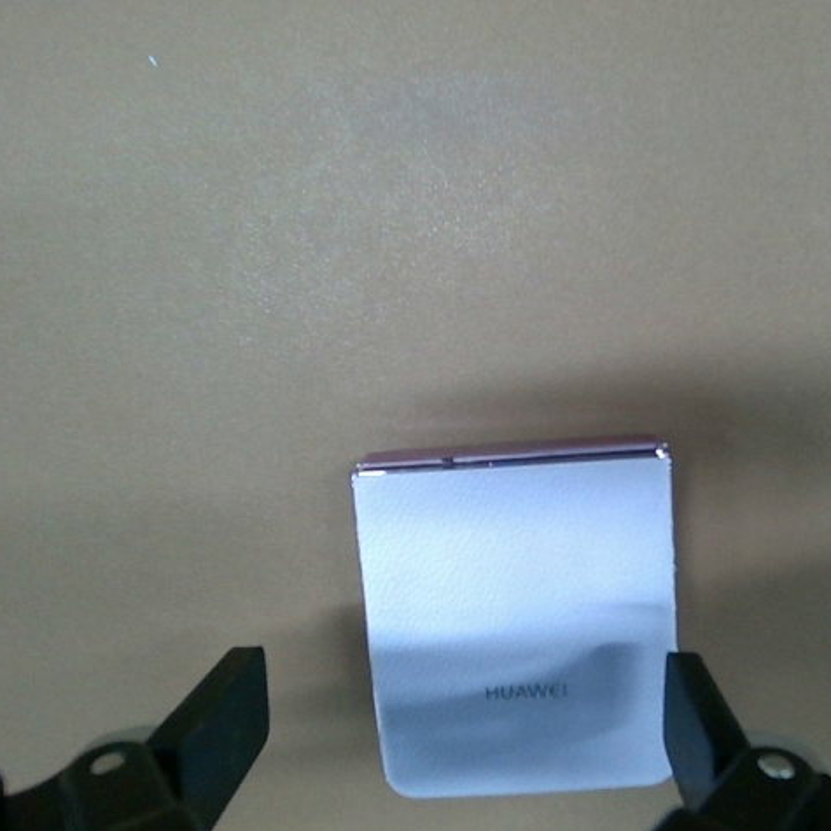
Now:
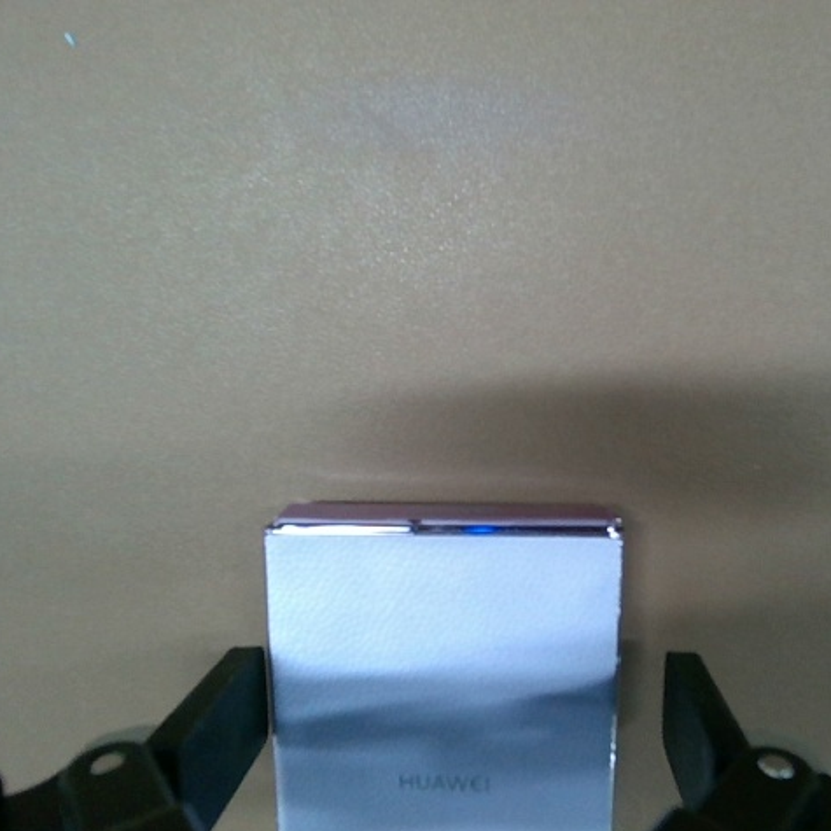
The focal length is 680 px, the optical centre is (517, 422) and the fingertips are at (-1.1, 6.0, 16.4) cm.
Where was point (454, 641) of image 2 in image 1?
[527, 560]
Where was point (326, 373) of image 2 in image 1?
[396, 336]
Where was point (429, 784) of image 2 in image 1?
[512, 693]
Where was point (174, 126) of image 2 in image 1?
[246, 128]
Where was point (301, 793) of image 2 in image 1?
[399, 725]
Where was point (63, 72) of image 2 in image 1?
[149, 90]
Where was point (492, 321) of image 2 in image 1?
[539, 278]
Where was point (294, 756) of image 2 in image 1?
[390, 690]
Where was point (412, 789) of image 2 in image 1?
[497, 700]
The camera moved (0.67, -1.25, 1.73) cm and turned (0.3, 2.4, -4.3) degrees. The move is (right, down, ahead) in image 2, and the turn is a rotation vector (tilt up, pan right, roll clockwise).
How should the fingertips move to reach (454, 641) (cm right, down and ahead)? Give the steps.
In image 1: (527, 560)
Lens distortion: small
Without the rotation = (527, 560) rotated by (-0.3, -2.4, 4.3) degrees = (488, 563)
Parallax in y = 563 - 641 = -78 px
Pixels from centre = 563 - 422 = 141 px
Depth = (focal length * move down - pixels from centre * move ahead) / parallax = (680 * (-1.25) - 141 * 1.73) / (-78) = (-850 - 243.93) / (-78) = -1093.93 / (-78) = 14.0 cm
Right of the camera = (x - centre x) * depth / focal length = (454 - 517) * 14.0 / 680 = -1.3 cm
Down from the camera = (y - centre y) * depth / focal length = (641 - 422) * 14.0 / 680 = 4.5 cm
From the fingertips = (right, down, depth) - fingertips = (-1.3, 4.5, 14.0) - (-1.1, 6.0, 16.4) = (-0.2, -1.5, -2.4) cm
Between the fingers? maybe
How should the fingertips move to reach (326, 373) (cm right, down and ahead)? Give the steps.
In image 1: (396, 336)
Lens distortion: small
Without the rotation = (396, 336) rotated by (-0.3, -2.4, 4.3) degrees = (373, 329)
Parallax in x = 373 - 326 = 47 px
Pixels from centre = 373 - 517 = -144 px
Depth = (focal length * move right - pixels from centre * move ahead) / parallax = (680 * 0.67 - (-144) * 1.73) / 47 = (455.6 - (-249.12)) / 47 = 704.72 / 47 = 15.0 cm
Right of the camera = (x - centre x) * depth / focal length = (326 - 517) * 15.0 / 680 = -4.2 cm
Down from the camera = (y - centre y) * depth / focal length = (373 - 422) * 15.0 / 680 = -1.1 cm
From the fingertips = (right, down, depth) - fingertips = (-4.2, -1.1, 15.0) - (-1.1, 6.0, 16.4) = (-3.1, -7.1, -1.4) cm
Between the fingers? no
